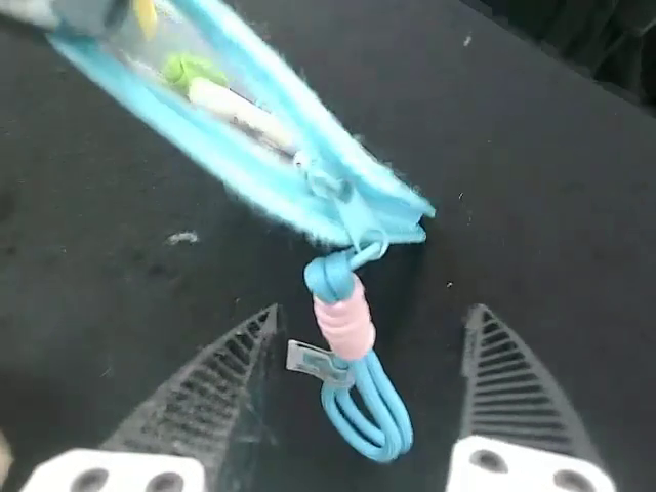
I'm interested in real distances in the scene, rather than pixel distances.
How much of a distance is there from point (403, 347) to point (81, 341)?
6.72 inches

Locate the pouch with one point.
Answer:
(246, 144)

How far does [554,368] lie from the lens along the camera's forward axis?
0.26 m

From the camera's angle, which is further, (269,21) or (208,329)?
(269,21)

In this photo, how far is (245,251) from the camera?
278 mm

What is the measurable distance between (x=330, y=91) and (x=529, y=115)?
0.512 feet

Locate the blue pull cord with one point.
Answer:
(359,395)

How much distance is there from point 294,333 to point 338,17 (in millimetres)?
286

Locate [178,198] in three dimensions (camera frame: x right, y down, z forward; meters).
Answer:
(-0.090, -0.027, 0.292)

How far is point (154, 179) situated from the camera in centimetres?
29.8

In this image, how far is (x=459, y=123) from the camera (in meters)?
0.35

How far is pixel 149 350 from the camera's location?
24.3 cm

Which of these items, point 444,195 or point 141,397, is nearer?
point 141,397

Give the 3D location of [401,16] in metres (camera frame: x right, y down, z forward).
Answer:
(0.070, -0.197, 0.411)

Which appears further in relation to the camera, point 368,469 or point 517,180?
point 517,180

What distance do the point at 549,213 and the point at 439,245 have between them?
86 millimetres

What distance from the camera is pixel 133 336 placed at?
0.25m

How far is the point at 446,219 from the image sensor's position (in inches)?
11.97

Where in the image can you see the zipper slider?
(326, 187)

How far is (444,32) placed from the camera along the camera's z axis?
40.6cm
